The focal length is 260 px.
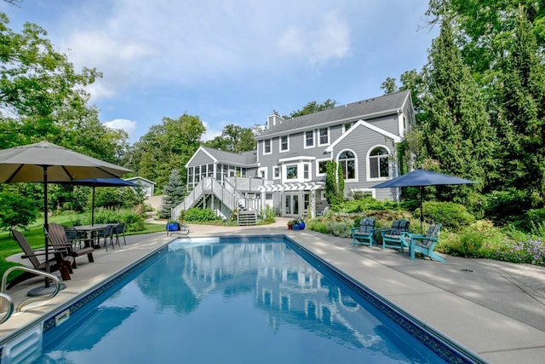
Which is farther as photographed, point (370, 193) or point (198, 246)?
point (370, 193)

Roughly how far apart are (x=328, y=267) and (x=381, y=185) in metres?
3.92

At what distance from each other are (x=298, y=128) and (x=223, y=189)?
9.00 meters

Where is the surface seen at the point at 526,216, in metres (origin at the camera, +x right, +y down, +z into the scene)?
(9.12, 1.25, 9.39)

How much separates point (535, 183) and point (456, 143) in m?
3.81

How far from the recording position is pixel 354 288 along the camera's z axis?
18.4 feet

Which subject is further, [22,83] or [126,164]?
[126,164]

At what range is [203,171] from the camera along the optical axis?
87.4 feet

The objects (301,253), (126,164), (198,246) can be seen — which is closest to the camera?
(301,253)

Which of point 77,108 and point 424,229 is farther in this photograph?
point 77,108

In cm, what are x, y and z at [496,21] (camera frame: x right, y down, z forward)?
(1387, -993, 1623)

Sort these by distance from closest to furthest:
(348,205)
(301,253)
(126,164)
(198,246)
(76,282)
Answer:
(76,282), (301,253), (198,246), (348,205), (126,164)

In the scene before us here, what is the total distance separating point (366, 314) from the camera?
4.73 m

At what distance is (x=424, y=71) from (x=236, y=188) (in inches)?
802

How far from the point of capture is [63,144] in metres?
14.0

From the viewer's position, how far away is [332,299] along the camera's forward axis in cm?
555

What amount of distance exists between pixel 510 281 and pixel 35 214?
17.8 meters

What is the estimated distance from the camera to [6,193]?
36.5ft

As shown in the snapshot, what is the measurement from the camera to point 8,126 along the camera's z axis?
10.3 m

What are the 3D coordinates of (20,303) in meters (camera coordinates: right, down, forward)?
(-4.41, 2.11, 4.57)

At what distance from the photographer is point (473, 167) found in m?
12.0

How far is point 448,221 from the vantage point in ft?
35.0

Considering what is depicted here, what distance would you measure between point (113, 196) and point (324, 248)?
844 inches
